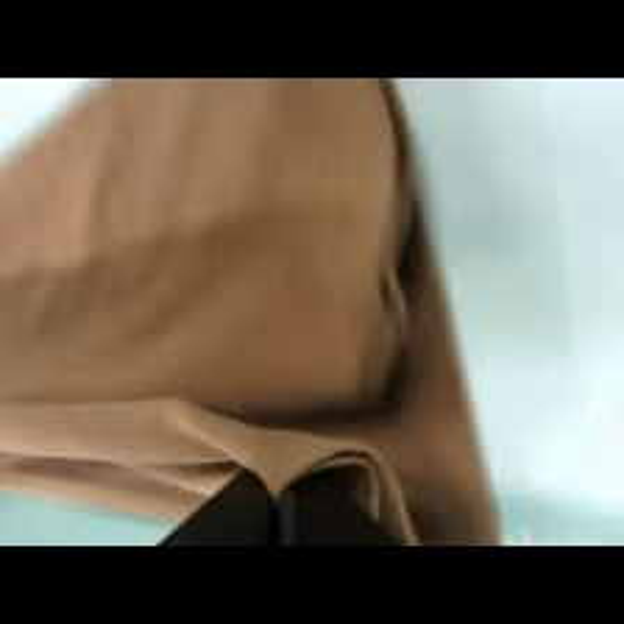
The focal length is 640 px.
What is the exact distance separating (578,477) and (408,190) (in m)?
0.10

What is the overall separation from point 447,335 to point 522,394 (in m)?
0.03

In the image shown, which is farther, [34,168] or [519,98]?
[34,168]

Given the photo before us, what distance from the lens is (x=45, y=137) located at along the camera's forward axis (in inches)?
12.27

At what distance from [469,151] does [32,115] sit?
0.745 ft

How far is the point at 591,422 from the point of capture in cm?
18.3

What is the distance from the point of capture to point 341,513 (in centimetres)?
14.7

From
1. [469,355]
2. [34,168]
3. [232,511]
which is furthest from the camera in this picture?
[34,168]

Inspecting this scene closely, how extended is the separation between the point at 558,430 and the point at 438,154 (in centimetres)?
8.9

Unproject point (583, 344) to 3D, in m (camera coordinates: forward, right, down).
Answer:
(0.178, 0.087, -0.001)

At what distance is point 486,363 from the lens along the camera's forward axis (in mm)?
199

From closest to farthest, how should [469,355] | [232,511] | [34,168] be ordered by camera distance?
1. [232,511]
2. [469,355]
3. [34,168]

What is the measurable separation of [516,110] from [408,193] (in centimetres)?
3.9

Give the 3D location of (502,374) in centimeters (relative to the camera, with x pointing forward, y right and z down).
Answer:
(19.6, 7.1, 0.9)

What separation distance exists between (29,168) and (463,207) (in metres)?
0.23

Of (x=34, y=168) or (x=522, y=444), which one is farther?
(x=34, y=168)

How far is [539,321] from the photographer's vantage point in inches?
7.25

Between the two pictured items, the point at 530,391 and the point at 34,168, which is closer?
the point at 530,391

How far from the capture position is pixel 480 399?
20.4 centimetres

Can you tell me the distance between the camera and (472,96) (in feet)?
0.58

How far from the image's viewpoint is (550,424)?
19.1cm

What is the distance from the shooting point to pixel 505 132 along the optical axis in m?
0.17

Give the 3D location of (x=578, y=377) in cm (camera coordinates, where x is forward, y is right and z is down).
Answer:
(18.2, 8.7, 0.9)
